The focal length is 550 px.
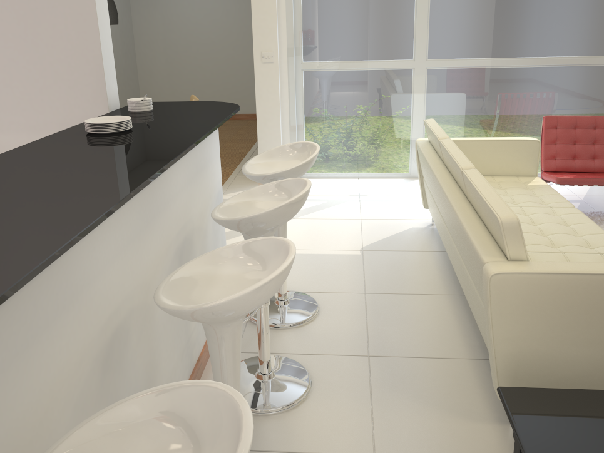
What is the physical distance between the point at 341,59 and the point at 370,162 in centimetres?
116

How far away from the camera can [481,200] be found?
2.51 metres

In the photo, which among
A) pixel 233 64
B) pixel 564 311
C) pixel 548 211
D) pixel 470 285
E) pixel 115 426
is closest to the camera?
pixel 115 426

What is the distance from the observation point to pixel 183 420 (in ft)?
3.75

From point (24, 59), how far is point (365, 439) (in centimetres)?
268

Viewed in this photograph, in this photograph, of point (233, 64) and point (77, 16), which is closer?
point (77, 16)

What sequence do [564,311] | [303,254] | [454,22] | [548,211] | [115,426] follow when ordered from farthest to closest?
[454,22], [303,254], [548,211], [564,311], [115,426]

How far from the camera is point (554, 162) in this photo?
4971 millimetres

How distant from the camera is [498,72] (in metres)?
5.65

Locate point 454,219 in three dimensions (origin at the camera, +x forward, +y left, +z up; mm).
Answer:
(2939, -804, 36)

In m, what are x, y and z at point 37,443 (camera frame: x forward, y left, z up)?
(1.36, 0.64, -0.52)

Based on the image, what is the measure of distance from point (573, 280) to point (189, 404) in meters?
1.61

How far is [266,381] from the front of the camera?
2671 mm

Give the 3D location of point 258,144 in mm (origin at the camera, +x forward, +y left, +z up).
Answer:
(5958, 468, 892)

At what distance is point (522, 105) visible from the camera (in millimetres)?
5742

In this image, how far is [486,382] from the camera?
2.72 metres

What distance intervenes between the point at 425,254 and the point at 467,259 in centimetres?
141

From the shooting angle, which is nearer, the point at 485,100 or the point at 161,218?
the point at 161,218

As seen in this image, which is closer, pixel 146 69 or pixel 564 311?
pixel 564 311

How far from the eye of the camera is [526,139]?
438 cm

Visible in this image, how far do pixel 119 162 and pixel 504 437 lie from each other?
75.1 inches

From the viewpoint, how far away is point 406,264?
399 centimetres

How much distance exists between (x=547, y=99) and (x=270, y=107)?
288cm
